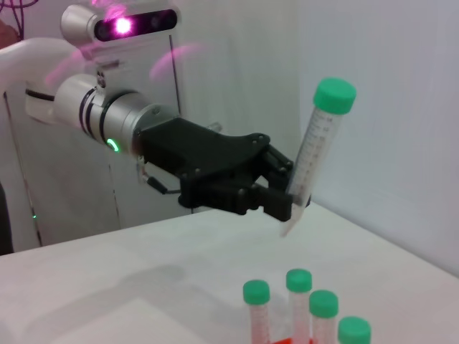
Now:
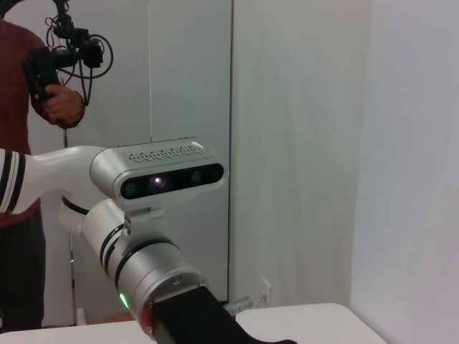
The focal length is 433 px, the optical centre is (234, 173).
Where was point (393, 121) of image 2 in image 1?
[324, 13]
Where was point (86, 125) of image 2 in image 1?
hidden
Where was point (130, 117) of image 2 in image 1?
hidden
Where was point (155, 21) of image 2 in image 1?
out of view
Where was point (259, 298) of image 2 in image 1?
hidden
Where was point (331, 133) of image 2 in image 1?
[272, 45]
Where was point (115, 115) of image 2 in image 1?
hidden
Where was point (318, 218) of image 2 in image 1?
[268, 130]
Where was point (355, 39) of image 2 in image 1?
out of view
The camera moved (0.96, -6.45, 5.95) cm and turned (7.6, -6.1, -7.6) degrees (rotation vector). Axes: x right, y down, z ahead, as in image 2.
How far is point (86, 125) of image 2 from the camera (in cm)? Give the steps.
Same point in image 1: hidden, so can't triangulate
Depth ~ 211.5 cm
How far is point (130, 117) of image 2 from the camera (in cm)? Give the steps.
Same point in image 1: hidden, so can't triangulate
Depth ~ 214.2 cm
